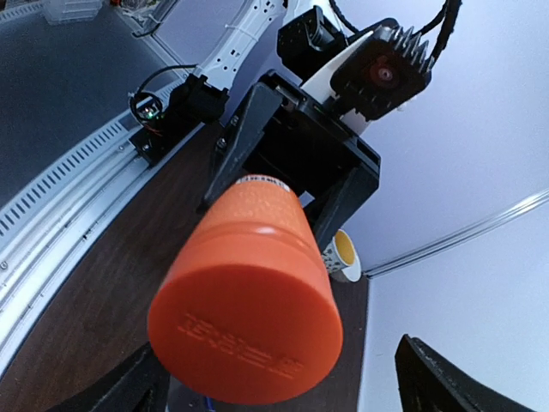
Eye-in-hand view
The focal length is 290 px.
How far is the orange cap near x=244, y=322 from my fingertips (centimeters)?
4.0 centimeters
